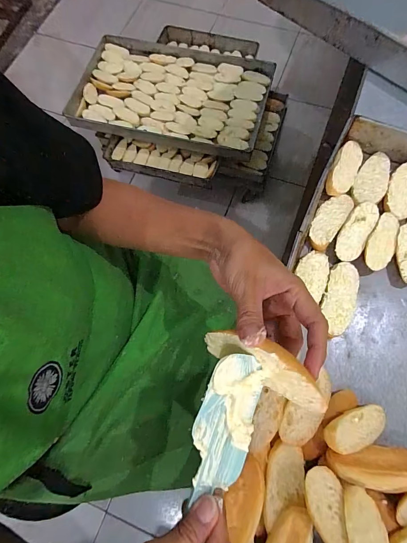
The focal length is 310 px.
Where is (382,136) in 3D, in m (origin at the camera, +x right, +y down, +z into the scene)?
(0.261, -0.197, 0.431)

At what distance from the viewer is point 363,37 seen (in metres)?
0.488

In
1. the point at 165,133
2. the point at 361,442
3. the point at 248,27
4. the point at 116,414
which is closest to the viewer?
the point at 361,442

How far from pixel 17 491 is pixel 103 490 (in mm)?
93

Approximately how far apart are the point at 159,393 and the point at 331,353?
228 millimetres

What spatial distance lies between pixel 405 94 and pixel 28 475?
2.482 ft

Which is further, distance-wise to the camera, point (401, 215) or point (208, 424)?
point (401, 215)

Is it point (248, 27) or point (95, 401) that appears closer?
point (95, 401)

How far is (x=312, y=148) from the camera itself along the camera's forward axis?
117.0 centimetres

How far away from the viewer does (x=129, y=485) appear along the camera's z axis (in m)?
0.385

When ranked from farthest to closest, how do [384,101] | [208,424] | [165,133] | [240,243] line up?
[165,133], [384,101], [240,243], [208,424]

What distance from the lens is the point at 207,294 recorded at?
0.438 m

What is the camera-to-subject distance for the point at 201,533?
20.2 centimetres

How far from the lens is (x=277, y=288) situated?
0.248 metres

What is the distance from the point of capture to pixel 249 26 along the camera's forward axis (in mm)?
1442

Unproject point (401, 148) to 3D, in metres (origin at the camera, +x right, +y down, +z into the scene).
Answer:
(0.291, -0.181, 0.433)

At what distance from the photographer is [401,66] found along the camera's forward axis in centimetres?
48.1

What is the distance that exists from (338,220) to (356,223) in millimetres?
24

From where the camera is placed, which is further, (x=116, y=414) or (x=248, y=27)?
(x=248, y=27)

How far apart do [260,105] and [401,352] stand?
2.848 ft

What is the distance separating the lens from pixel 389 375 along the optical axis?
38.1 centimetres

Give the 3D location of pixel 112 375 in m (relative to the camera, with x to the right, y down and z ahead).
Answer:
(-0.102, 0.117, 0.351)

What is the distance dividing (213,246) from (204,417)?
141mm
